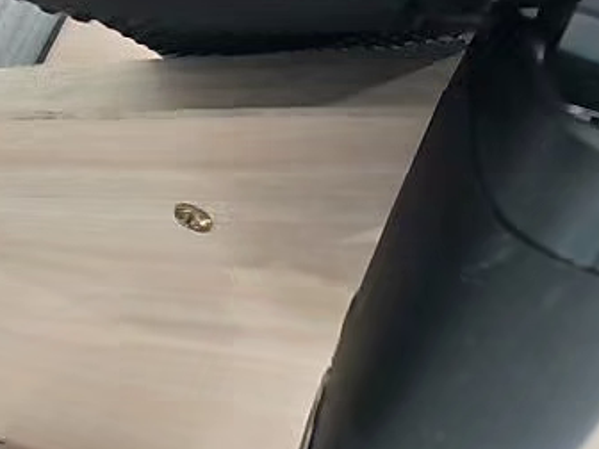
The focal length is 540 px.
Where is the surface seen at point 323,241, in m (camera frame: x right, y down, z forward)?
(0.006, 0.004, 0.123)

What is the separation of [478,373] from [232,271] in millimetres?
93

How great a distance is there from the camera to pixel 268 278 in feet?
0.478

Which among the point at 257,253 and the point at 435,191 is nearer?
the point at 435,191

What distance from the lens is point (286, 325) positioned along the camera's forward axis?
0.164 m

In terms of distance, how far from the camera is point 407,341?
69mm

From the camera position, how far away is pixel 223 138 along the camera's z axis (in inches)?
4.38

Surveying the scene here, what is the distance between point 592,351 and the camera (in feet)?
0.194

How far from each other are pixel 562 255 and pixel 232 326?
5.42 inches

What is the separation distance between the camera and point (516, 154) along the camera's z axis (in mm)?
52

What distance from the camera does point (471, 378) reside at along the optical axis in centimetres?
6.6

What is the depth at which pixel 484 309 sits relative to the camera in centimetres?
6.1

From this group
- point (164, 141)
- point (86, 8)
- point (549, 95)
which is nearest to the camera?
point (549, 95)

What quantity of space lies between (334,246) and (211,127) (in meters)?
0.038

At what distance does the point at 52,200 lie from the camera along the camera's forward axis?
0.152 m

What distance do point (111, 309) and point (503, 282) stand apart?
16.9 centimetres

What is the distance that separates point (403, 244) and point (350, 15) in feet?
0.098

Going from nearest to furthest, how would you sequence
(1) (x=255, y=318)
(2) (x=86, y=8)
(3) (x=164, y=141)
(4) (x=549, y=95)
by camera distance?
(4) (x=549, y=95) → (2) (x=86, y=8) → (3) (x=164, y=141) → (1) (x=255, y=318)

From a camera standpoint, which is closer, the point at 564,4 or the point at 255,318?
the point at 564,4

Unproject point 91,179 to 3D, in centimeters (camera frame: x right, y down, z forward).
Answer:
(-4.9, -1.1, 13.7)

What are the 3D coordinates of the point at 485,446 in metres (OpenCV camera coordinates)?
(0.024, 0.029, 0.072)

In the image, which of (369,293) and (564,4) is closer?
(564,4)

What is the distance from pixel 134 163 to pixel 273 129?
0.128ft
